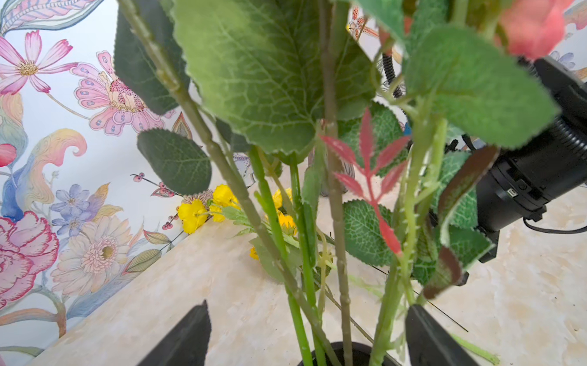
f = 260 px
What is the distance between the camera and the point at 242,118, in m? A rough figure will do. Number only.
0.07

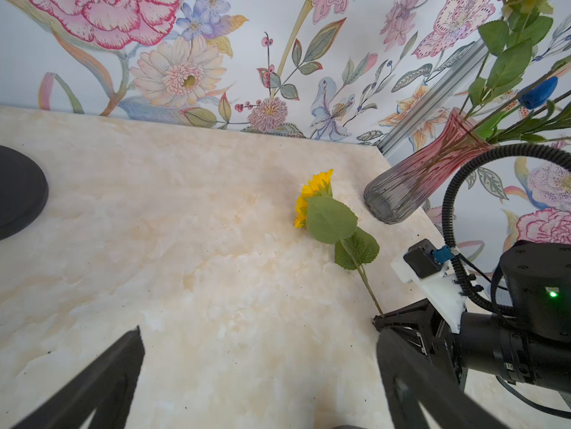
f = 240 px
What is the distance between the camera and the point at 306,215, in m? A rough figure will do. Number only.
0.40

